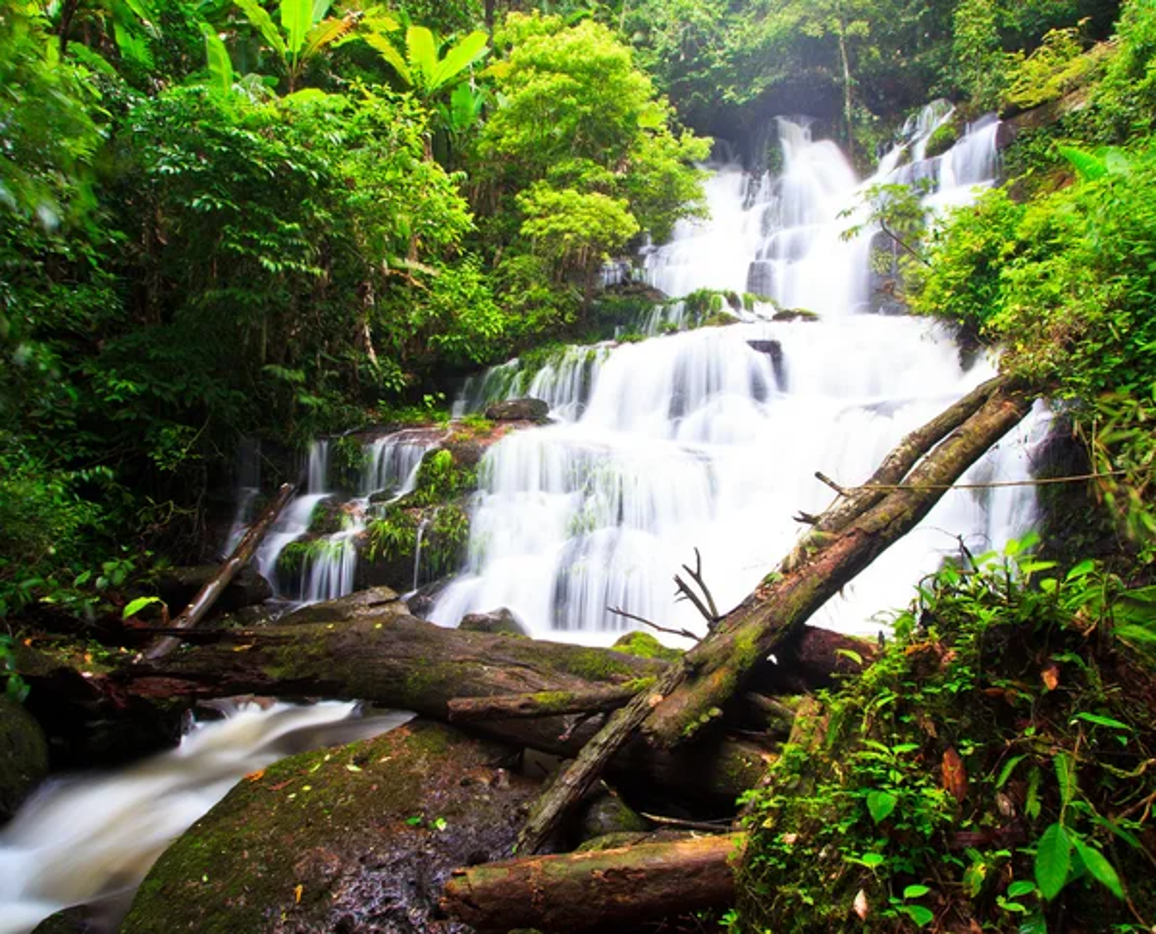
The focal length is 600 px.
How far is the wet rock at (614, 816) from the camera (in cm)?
285.4
